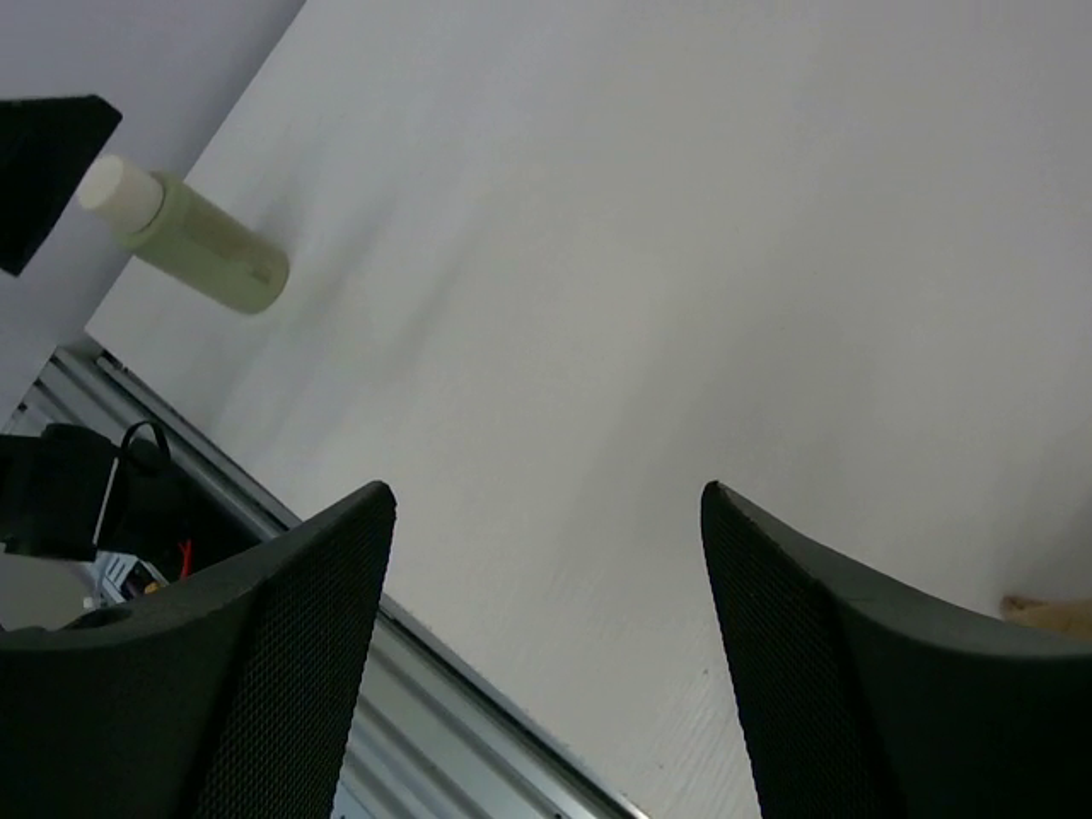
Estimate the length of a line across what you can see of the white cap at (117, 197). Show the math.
Real size: about 4.5 cm
Endpoints: (104, 218), (139, 167)
Apparent size = sqrt((139 - 104)^2 + (218 - 167)^2) = 62 px
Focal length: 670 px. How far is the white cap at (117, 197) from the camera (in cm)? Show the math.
Depth = focal length * real size / apparent size = 670 * 4.5 / 62 = 48.6 cm
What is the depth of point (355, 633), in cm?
12.2
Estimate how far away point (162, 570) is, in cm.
53.2
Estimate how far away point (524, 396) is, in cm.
45.9
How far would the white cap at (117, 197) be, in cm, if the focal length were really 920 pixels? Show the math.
Depth = focal length * real size / apparent size = 920 * 4.5 / 62 = 66.8 cm
